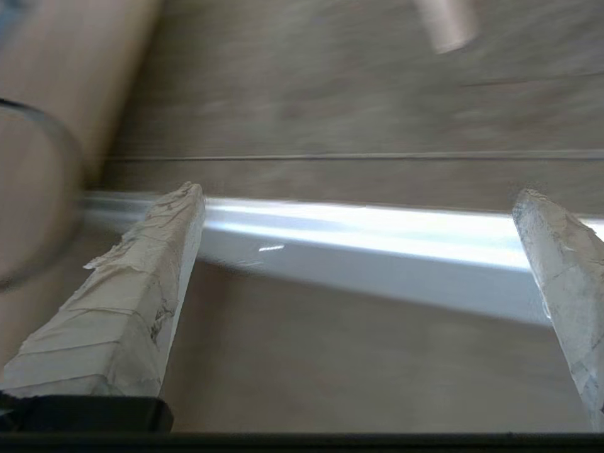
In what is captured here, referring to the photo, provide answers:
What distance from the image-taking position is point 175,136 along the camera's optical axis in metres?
0.696

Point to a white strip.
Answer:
(363, 251)

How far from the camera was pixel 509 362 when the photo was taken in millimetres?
1123

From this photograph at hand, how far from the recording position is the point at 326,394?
4.518ft

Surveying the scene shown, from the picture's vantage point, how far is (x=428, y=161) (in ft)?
1.403

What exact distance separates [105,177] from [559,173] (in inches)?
28.92

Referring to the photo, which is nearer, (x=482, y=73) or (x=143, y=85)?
(x=482, y=73)

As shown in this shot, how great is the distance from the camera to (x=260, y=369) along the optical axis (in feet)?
5.055

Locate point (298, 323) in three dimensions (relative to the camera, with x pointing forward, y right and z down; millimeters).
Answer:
(1518, -8, 365)

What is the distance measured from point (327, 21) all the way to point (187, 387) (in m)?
1.551

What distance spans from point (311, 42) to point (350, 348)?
106.1 cm

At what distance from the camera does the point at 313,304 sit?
4.949ft

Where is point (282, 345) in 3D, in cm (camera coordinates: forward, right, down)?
(152.6, -6.9, 44.6)

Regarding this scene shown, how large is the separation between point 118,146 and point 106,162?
39 millimetres

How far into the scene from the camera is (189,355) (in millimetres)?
1744

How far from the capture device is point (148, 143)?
734 millimetres

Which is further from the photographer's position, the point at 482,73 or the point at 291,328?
the point at 291,328
